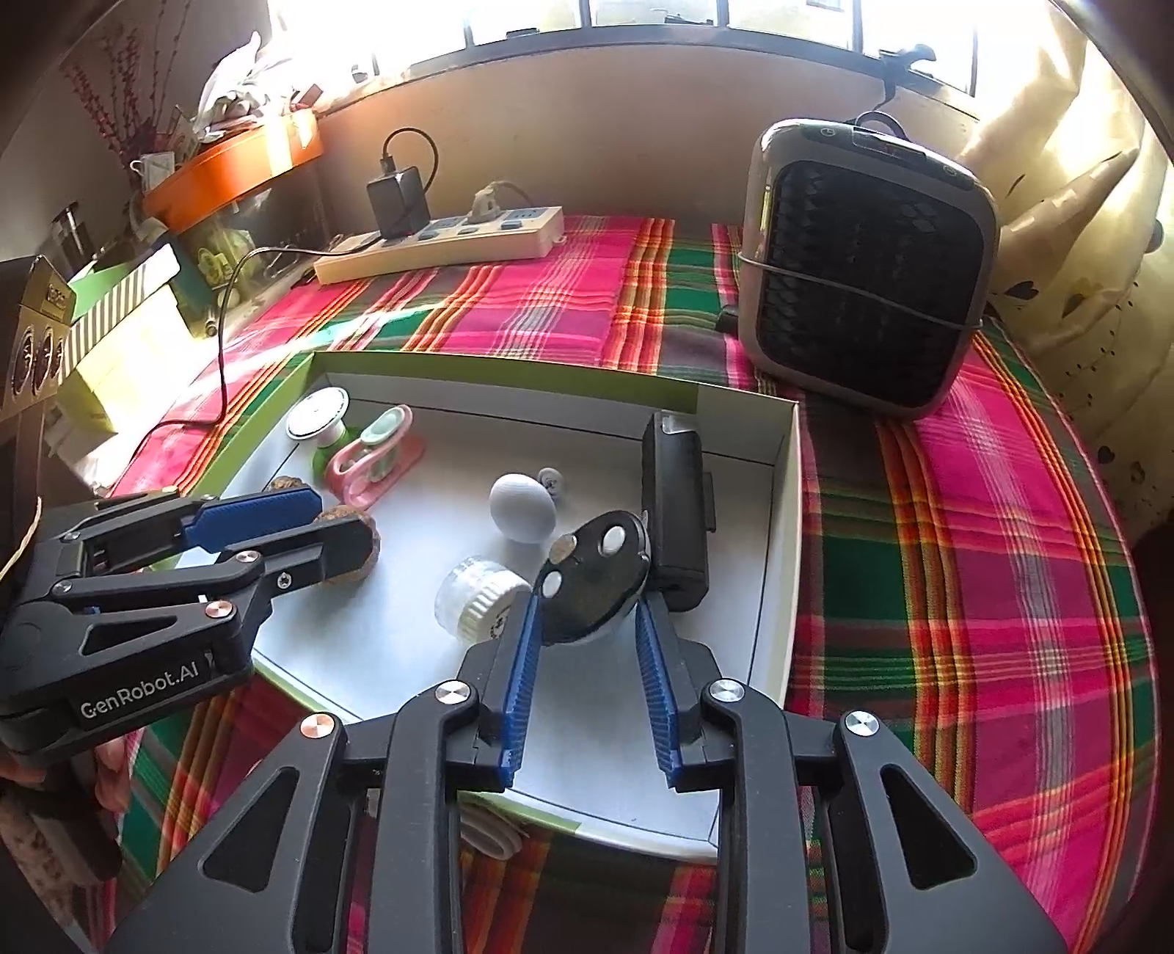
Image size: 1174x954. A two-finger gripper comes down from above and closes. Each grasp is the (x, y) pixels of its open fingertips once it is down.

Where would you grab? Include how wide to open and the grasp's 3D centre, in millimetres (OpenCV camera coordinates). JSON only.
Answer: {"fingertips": [[472, 517], [588, 530]], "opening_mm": 45, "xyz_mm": [-20, 11, 163]}

